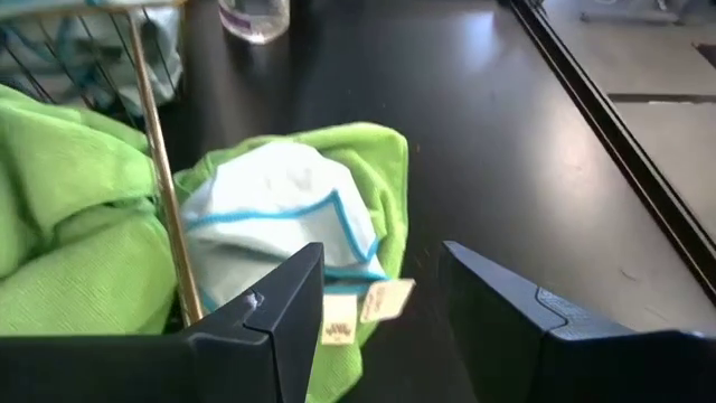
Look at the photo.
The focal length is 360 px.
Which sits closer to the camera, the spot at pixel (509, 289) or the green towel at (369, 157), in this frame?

spot at pixel (509, 289)

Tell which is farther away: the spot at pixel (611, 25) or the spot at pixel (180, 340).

spot at pixel (611, 25)

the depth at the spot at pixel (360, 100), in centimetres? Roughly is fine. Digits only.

43

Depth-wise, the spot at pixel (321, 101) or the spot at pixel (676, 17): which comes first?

spot at pixel (321, 101)

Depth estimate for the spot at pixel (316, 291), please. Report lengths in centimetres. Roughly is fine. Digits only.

9

